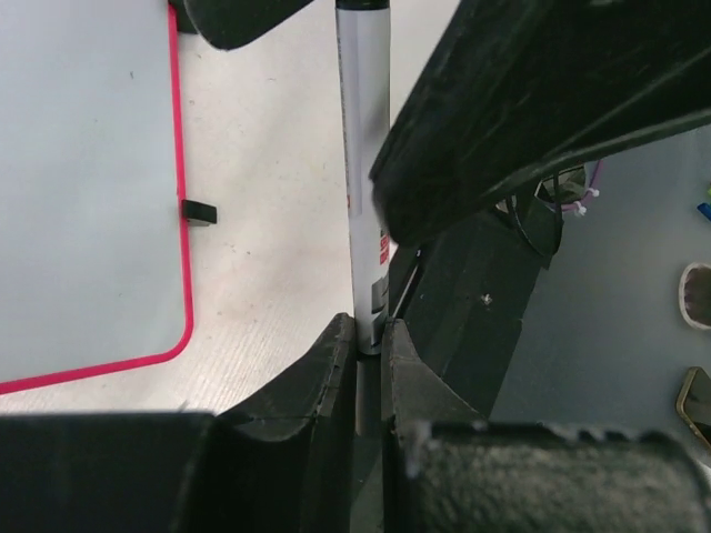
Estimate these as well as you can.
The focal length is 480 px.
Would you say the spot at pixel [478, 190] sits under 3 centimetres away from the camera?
No.
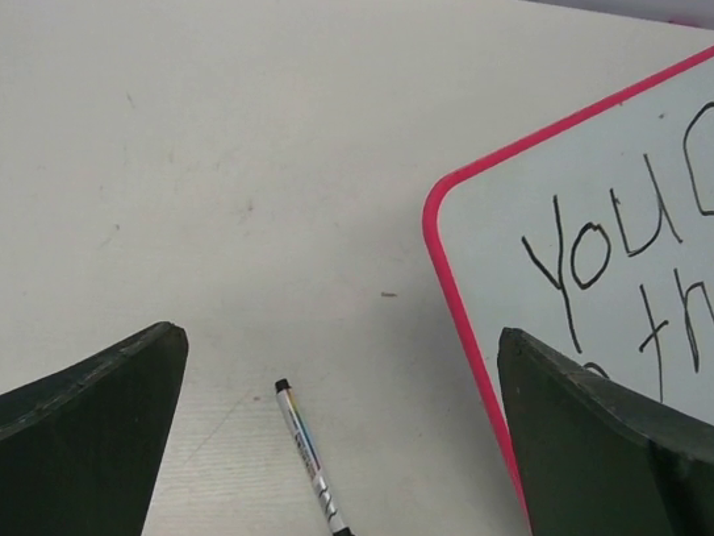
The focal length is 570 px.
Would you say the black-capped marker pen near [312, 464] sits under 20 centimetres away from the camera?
No.
